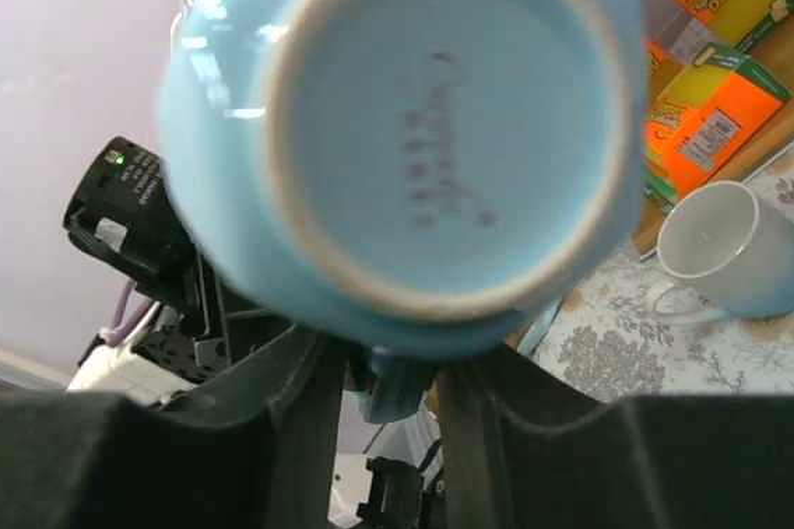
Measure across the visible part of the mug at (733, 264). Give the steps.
True span ≈ 11.0 cm
Edges: (733, 182), (733, 315)
Apparent span = 315 − 182 = 133 px
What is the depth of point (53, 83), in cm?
70.9
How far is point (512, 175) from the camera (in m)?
0.066
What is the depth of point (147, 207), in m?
0.272
